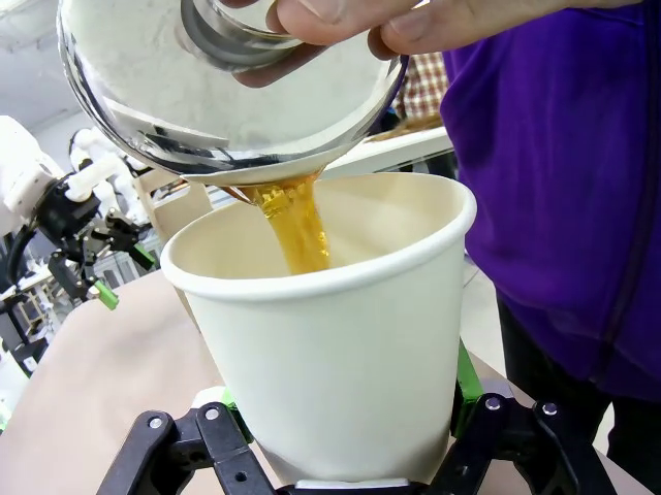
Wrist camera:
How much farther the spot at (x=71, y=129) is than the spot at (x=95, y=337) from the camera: 443 cm.
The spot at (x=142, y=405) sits 36 cm from the camera.
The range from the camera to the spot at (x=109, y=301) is 41 cm.
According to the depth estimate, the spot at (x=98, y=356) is 50 cm from the camera.
